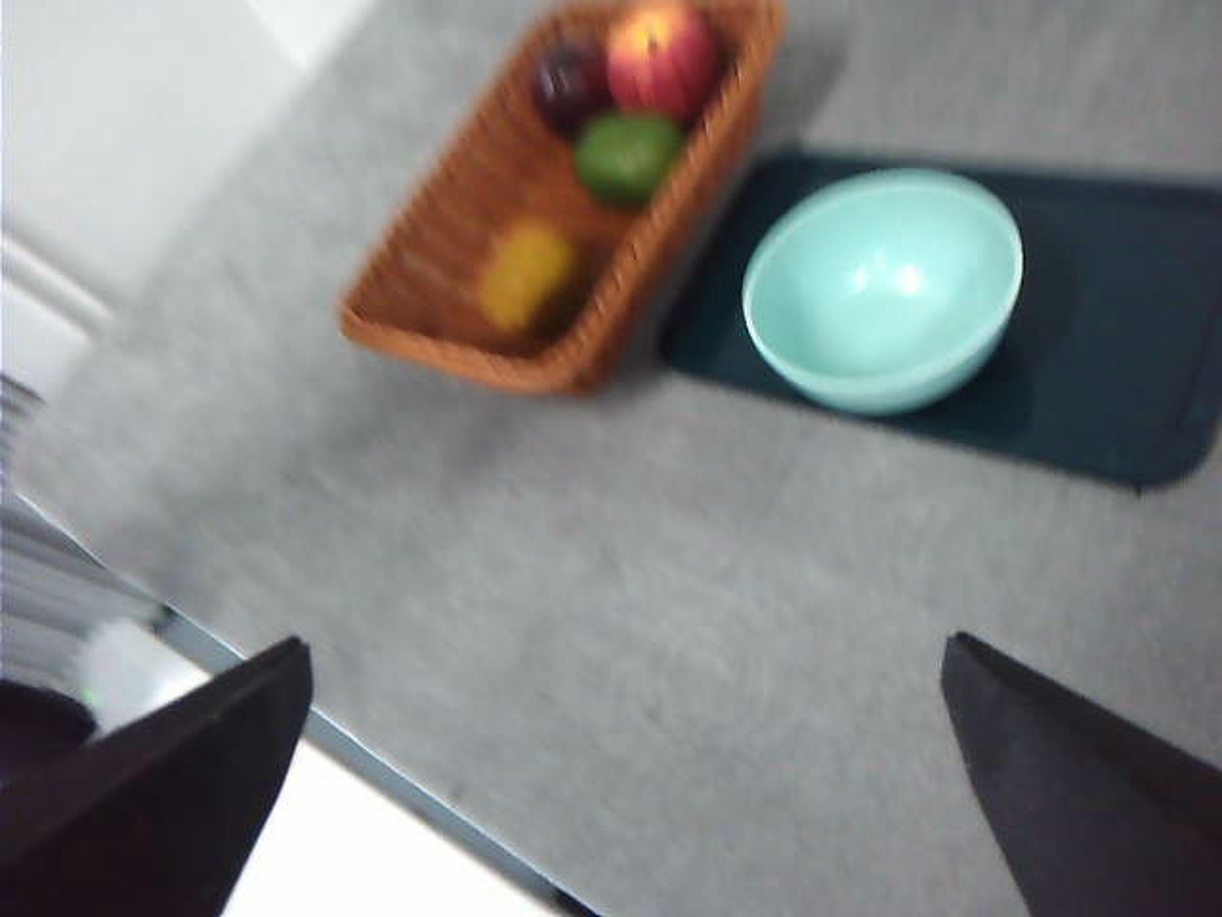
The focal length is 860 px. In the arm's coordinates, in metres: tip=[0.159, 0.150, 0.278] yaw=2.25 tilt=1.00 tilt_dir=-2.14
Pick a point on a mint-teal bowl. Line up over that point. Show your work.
Mint-teal bowl: at (881, 289)
Where the gripper would land: (932, 872)
Gap right in the picture: about 0.024 m, ignoring height (the point only appears left of the landing spot because of the viewpoint)
Gap up in the picture: about 0.265 m
Picture right, in the arm's axes = (cos(yaw), sin(yaw)) = (cos(2.25), sin(2.25)) = (-0.628, 0.778)
Picture up, in the arm's axes = (-sin(yaw), cos(yaw)) = (-0.778, -0.628)
Move = gap right * picture right + gap up * picture up = 0.024 * (-0.628, 0.778) + 0.265 * (-0.778, -0.628) = (-0.221, -0.148) m
New position = tip + move = (0.159, 0.150) + (-0.221, -0.148) = (-0.062, 0.002) m
Distance to move = sqrt((-0.221)^2 + (-0.148)^2) = 0.266 m
Lined up already (within 0.02 m)? 0.266 >= 0.02, so no
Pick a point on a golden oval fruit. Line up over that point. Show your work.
Golden oval fruit: at (527, 274)
Where the gripper would land: (932, 872)
Gap right in the picture: about -0.154 m
Gap up in the picture: about 0.301 m
Picture right, in the arm's axes = (cos(yaw), sin(yaw)) = (cos(2.25), sin(2.25)) = (-0.628, 0.778)
Picture up, in the arm's axes = (-sin(yaw), cos(yaw)) = (-0.778, -0.628)
Move = gap right * picture right + gap up * picture up = -0.154 * (-0.628, 0.778) + 0.301 * (-0.778, -0.628) = (-0.137, -0.309) m
New position = tip + move = (0.159, 0.150) + (-0.137, -0.309) = (0.022, -0.159) m
Distance to move = sqrt((-0.137)^2 + (-0.309)^2) = 0.338 m
Lined up already (within 0.02 m)? 0.338 >= 0.02, so no
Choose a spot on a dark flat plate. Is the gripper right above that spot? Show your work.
Dark flat plate: at (1110, 363)
Where the gripper would land: (932, 872)
Gap right in the picture: about 0.111 m
Gap up in the picture: about 0.200 m
Picture right, in the arm's axes = (cos(yaw), sin(yaw)) = (cos(2.25), sin(2.25)) = (-0.628, 0.778)
Picture up, in the arm's axes = (-sin(yaw), cos(yaw)) = (-0.778, -0.628)
Move = gap right * picture right + gap up * picture up = 0.111 * (-0.628, 0.778) + 0.200 * (-0.778, -0.628) = (-0.225, -0.039) m
New position = tip + move = (0.159, 0.150) + (-0.225, -0.039) = (-0.066, 0.111) m
Distance to move = sqrt((-0.225)^2 + (-0.039)^2) = 0.228 m
Lined up (within 0.02 m)? 0.228 >= 0.02, so no
